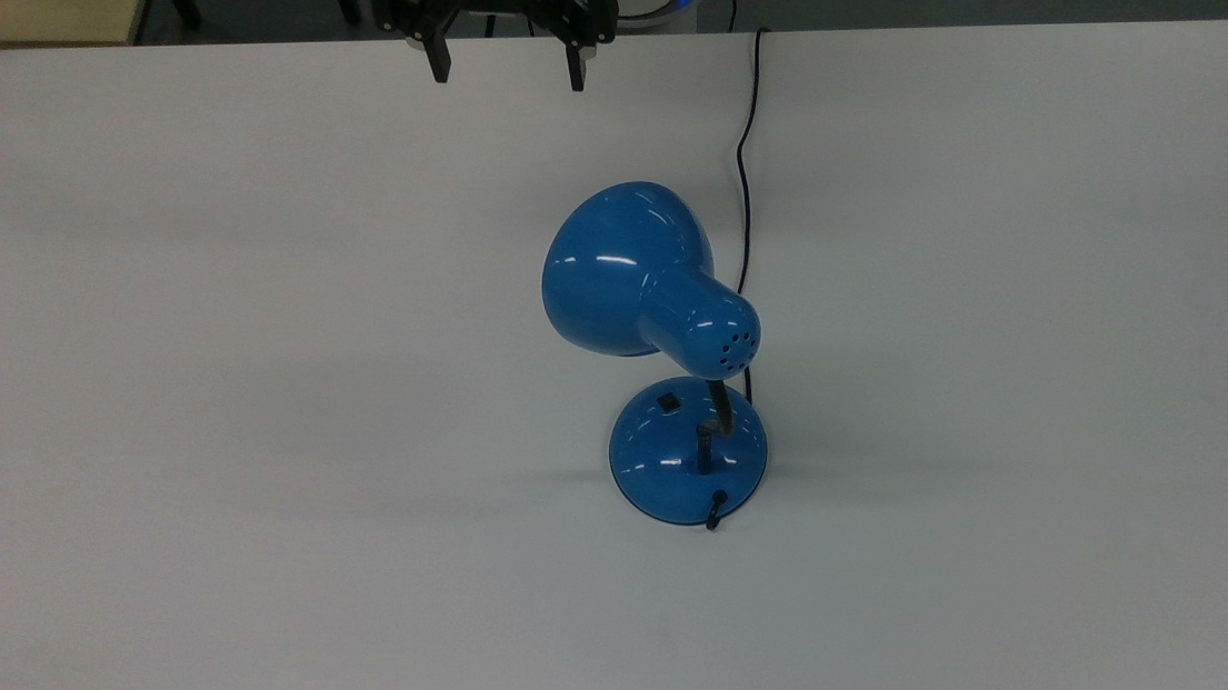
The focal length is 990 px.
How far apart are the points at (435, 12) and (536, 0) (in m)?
0.06
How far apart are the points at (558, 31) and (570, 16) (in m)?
0.02
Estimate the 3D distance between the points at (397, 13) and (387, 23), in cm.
0.9
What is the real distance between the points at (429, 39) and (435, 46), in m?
0.007
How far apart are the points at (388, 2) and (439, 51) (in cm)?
5.2
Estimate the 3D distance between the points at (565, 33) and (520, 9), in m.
0.03
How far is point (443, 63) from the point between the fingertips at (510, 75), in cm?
4.4
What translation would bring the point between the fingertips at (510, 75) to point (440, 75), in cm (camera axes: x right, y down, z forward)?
-4.5, 0.3, -1.0
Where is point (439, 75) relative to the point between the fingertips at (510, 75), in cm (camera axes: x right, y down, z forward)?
-4.5, 0.3, -1.0
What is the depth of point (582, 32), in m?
0.63
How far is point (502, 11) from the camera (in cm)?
61.2
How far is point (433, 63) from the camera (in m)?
0.65
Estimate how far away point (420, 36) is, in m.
0.63
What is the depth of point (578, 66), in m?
0.65
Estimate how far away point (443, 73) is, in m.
0.67
